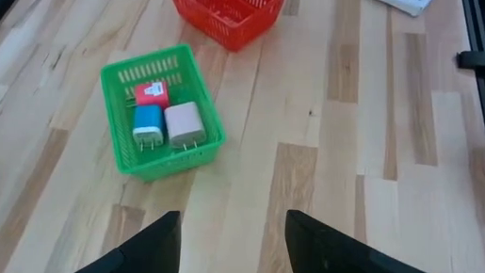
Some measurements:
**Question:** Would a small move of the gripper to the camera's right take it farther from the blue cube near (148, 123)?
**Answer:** yes

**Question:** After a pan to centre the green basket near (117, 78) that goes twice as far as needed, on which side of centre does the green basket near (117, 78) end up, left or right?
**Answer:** right

